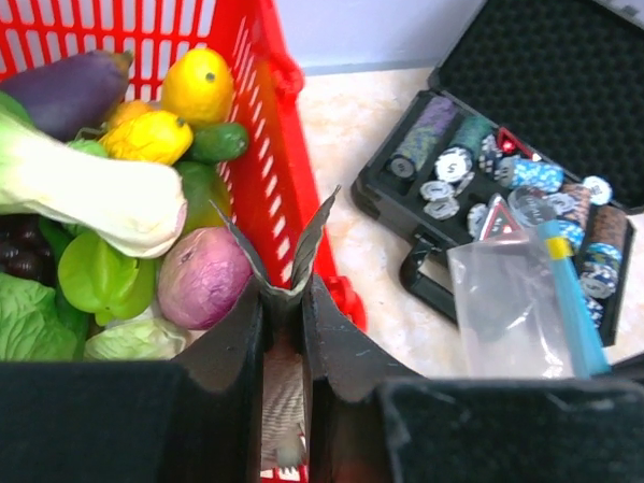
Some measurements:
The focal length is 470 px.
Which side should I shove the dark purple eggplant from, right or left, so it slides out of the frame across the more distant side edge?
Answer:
left
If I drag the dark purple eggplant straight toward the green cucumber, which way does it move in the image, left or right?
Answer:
right
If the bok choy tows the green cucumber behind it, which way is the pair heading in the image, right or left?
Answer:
left
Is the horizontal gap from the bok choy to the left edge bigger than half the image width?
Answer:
no
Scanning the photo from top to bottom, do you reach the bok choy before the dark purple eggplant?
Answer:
no
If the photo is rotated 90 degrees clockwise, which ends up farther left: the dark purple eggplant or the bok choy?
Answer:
the bok choy
